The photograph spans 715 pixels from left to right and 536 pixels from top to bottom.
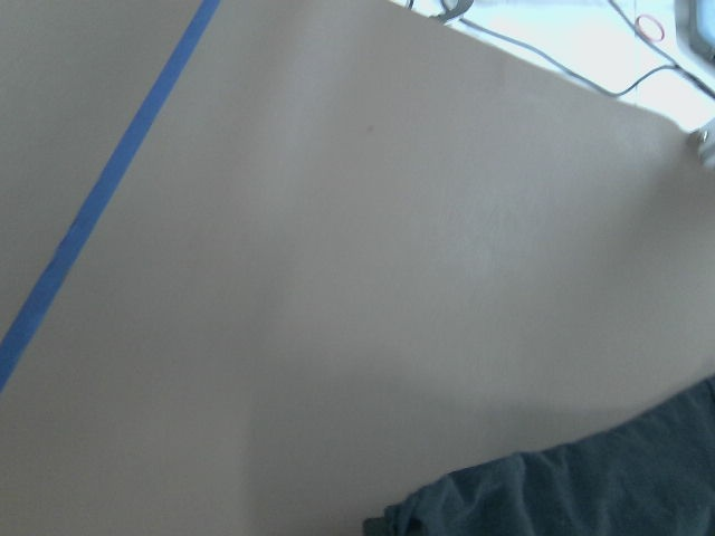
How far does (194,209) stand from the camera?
0.890ft

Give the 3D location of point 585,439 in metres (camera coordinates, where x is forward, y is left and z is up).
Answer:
(0.281, -0.123, -0.091)

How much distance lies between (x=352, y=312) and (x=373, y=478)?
0.082 meters

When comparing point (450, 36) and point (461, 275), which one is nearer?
point (461, 275)

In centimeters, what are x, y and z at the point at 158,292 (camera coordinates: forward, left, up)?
(25.0, 9.6, -1.0)

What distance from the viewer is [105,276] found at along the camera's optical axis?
24.6 centimetres

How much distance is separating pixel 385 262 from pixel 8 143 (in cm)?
20.1

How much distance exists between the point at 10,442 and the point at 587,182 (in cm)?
35.9

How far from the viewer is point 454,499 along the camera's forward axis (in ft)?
0.805

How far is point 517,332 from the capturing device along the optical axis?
0.292 m

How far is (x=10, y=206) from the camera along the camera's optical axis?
24.6 cm

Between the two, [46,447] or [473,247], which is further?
[473,247]

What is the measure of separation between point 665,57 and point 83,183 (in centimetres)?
66.7

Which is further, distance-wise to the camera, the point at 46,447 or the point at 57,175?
the point at 57,175

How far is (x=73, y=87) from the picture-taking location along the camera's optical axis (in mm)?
279

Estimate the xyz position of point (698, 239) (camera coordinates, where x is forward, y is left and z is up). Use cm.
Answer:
(36.7, -24.2, 2.2)

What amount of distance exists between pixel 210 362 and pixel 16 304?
8.9 centimetres

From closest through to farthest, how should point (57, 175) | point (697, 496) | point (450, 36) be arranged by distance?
1. point (57, 175)
2. point (697, 496)
3. point (450, 36)

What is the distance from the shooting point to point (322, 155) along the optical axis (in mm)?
306

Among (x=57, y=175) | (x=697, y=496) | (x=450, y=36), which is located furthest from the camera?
(x=450, y=36)

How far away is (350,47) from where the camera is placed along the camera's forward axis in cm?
34.6

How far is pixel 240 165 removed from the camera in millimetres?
289

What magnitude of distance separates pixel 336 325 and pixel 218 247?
7.3 centimetres
